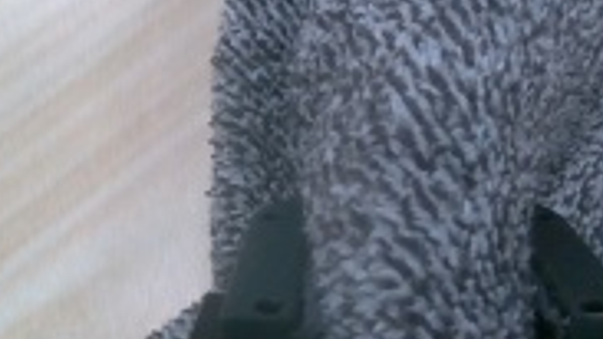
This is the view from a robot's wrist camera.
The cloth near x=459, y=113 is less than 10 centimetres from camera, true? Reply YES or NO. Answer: YES.
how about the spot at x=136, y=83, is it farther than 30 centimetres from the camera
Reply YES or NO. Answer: NO.
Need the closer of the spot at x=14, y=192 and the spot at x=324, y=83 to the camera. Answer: The spot at x=324, y=83.
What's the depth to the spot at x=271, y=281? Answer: 8.1 centimetres.
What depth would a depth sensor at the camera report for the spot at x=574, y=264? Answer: 8.2 centimetres.
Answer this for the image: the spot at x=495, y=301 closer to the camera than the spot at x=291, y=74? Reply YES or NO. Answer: YES.
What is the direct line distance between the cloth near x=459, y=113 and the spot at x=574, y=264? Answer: 2.2 centimetres.
